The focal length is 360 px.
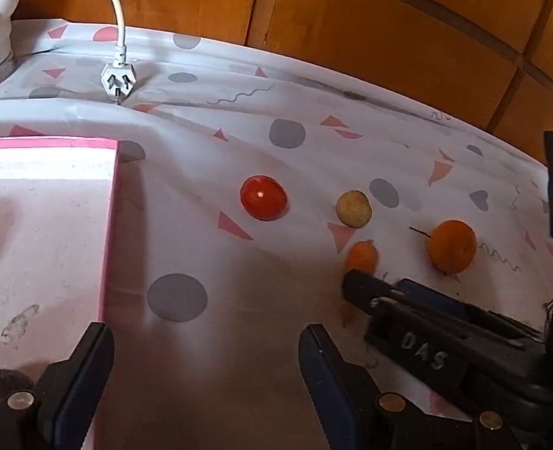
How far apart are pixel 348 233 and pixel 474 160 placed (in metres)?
0.294

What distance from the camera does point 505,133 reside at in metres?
0.494

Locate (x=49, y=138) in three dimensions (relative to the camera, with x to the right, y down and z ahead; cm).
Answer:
(-13.7, -5.5, 18.6)

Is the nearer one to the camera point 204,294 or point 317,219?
point 204,294

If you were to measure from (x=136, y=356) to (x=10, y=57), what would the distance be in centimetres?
36.5

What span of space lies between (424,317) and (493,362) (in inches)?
1.36

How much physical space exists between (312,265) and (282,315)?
0.045 m

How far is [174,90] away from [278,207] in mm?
181

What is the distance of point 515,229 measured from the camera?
14.13 inches

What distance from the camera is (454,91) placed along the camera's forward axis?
45.0cm

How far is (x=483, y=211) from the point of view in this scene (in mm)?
352

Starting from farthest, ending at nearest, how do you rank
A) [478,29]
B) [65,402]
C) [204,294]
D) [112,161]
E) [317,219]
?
[478,29] → [317,219] → [112,161] → [204,294] → [65,402]

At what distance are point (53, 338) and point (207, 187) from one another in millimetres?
138

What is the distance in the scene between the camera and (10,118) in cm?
22.7

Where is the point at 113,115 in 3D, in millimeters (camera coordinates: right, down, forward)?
(-119, -83, 243)

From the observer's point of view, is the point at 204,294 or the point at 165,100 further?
the point at 165,100

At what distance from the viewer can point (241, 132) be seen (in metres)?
0.292

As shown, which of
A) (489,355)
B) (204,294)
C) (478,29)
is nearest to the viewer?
(489,355)

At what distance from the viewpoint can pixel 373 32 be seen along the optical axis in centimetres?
39.6

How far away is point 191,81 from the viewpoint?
0.347m

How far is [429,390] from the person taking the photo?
0.609 ft

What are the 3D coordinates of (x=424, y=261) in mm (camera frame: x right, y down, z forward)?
(118, 28, 268)

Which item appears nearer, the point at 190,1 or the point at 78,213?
the point at 78,213
